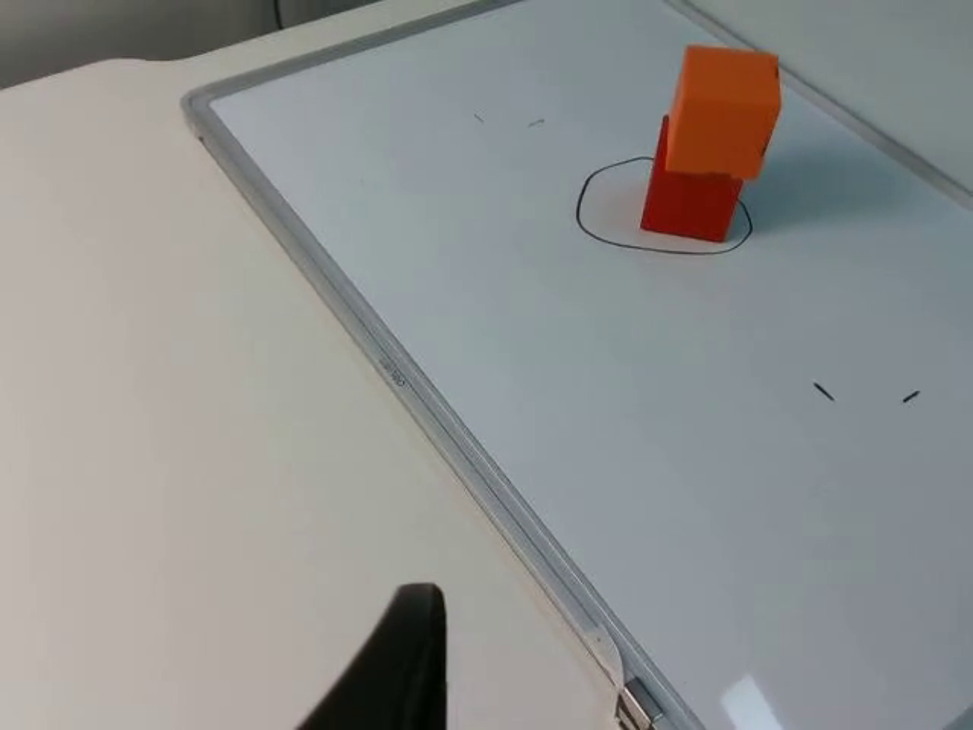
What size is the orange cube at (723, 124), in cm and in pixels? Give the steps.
Physical size ~ 6.5 cm
Endpoints: (718, 172), (732, 49)
Size in pixels = sqrt((732 - 718)**2 + (172 - 49)**2) = 124 px
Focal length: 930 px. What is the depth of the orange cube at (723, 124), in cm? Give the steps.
Distance from the camera = focal length * physical size / size in pixels = 930 * 6.5 / 124 = 48.8 cm
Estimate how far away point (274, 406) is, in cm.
48.6
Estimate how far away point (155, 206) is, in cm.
58.6
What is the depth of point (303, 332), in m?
0.52
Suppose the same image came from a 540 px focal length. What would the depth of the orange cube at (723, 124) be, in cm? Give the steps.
Distance from the camera = focal length * physical size / size in pixels = 540 * 6.5 / 124 = 28.3 cm
